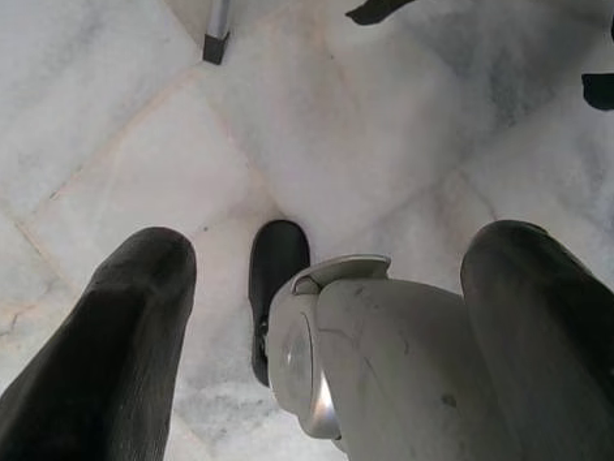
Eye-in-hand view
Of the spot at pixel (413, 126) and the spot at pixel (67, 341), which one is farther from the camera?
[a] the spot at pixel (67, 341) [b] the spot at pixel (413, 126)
b

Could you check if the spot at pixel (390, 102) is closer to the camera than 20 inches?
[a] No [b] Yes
a

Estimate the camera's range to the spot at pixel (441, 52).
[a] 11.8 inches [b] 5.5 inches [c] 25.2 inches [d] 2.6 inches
c

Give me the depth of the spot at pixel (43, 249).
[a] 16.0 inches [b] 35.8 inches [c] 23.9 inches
c

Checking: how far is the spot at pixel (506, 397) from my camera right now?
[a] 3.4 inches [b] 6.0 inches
a

